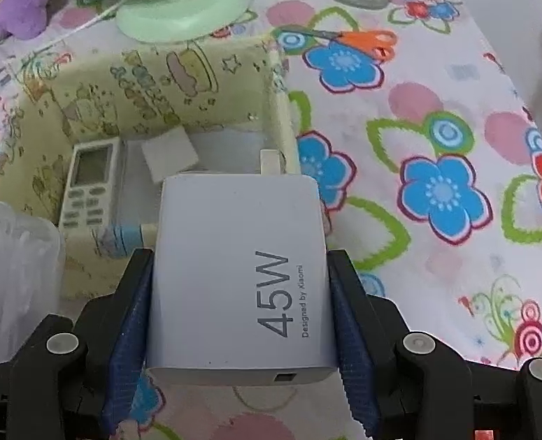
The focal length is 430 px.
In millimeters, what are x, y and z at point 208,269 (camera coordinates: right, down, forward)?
(-15, 12, 106)

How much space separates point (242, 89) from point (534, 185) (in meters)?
0.262

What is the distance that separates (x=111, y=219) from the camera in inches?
11.98

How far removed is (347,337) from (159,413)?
21.1 centimetres

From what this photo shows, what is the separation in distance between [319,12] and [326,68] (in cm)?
10.4

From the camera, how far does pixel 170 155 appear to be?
319mm

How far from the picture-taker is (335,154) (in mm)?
351

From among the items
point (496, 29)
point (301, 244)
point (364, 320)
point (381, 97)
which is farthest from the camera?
point (496, 29)

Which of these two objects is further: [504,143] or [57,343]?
[504,143]

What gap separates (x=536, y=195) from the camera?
318 millimetres

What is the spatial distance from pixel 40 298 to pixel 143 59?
225 mm

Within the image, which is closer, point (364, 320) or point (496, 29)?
point (364, 320)

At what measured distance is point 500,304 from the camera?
0.909ft

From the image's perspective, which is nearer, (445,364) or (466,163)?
(445,364)

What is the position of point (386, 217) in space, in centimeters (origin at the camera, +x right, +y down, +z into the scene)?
(8.7, 0.0, 31.9)

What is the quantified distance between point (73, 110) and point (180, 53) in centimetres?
10.7

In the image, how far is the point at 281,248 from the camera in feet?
0.360

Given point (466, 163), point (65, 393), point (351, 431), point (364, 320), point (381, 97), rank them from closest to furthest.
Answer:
point (65, 393)
point (364, 320)
point (351, 431)
point (466, 163)
point (381, 97)

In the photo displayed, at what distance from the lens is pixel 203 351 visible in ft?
0.319

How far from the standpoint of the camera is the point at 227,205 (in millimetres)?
114

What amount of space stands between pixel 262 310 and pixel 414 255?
226 mm

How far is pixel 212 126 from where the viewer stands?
13.68 inches

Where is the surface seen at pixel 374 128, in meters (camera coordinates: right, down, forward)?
(0.091, -0.078, 0.362)
